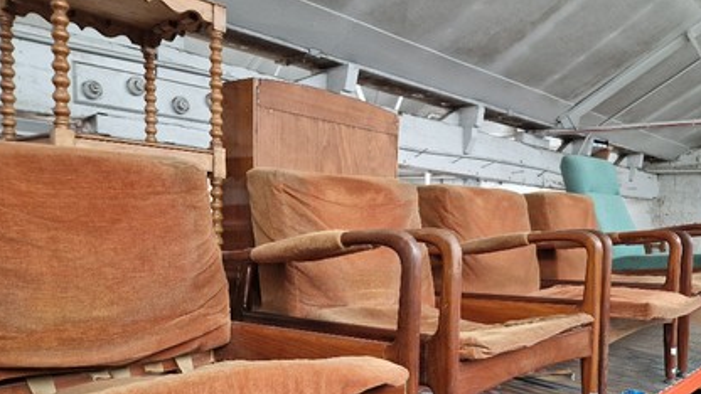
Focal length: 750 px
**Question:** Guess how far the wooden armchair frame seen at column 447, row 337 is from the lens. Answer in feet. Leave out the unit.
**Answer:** 5.1

